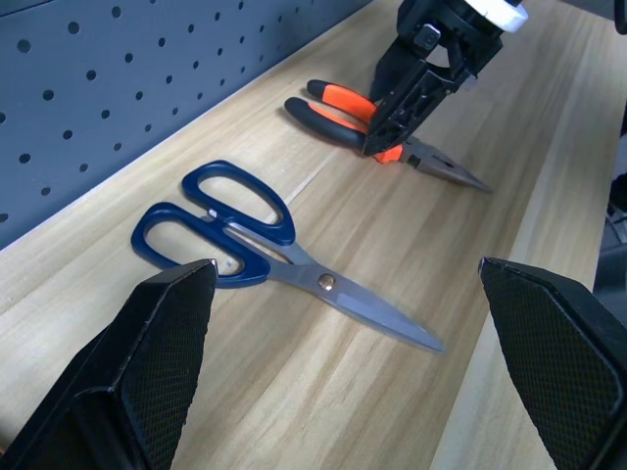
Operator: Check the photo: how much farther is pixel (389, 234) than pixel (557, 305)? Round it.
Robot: Subtracting the depth of pixel (557, 305) from that of pixel (389, 234) gives 0.16 metres.
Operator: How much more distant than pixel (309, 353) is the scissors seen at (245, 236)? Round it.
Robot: Depth-wise, the scissors seen at (245, 236) exceeds pixel (309, 353) by 0.04 metres.
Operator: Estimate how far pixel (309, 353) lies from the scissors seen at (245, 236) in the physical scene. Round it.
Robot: As the crow flies, the scissors seen at (245, 236) to pixel (309, 353) is 0.08 metres.
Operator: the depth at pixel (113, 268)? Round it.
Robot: From the lens, pixel (113, 268) is about 0.19 metres away.
